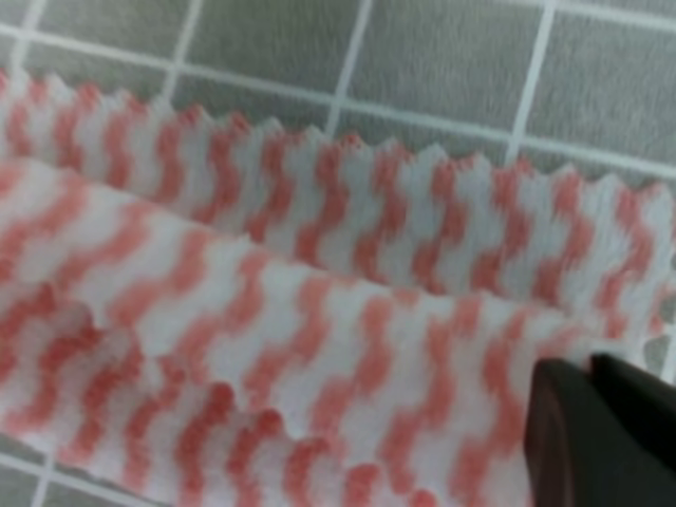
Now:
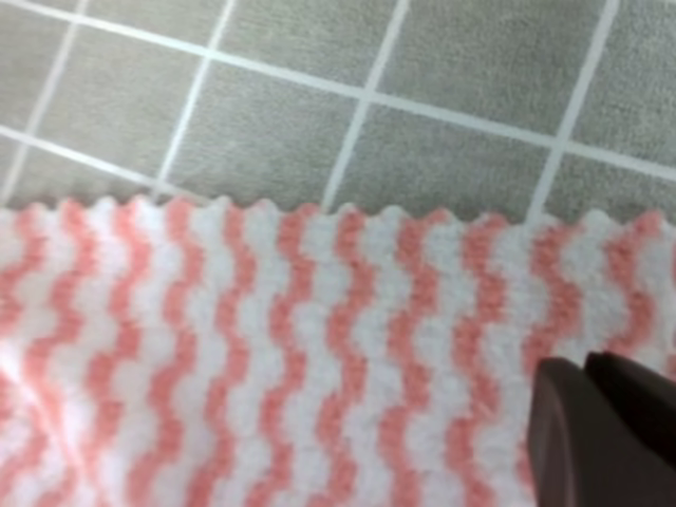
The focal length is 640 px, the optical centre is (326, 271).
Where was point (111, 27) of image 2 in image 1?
out of view
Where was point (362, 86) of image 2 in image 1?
[175, 58]
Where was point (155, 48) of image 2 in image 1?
out of view
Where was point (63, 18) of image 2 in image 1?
out of view
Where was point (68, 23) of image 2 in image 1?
out of view
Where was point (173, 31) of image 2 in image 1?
out of view
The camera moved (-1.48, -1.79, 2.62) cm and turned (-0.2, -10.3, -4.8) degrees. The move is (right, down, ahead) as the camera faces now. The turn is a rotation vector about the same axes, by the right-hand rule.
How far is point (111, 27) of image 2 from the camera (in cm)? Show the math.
Same point in image 1: out of view, so can't triangulate
Depth by eye ≈ 21.7 cm
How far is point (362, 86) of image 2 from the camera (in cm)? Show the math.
Same point in image 1: (175, 58)
Lens distortion: small
With the camera's turn undone = (175, 58) rotated by (0.2, 10.3, 4.8) degrees = (310, 54)
Shift in x = 310 − 362 = -52 px
Pixels from centre = 310 − 326 = -16 px
Depth = (focal length × move right − pixels from centre × move ahead) ÷ shift = (640 × (-1.48) − (-16) × 2.62) ÷ (-52) = (-947.2 − (-41.92)) ÷ (-52) = -905.28 ÷ (-52) = 17.4 cm
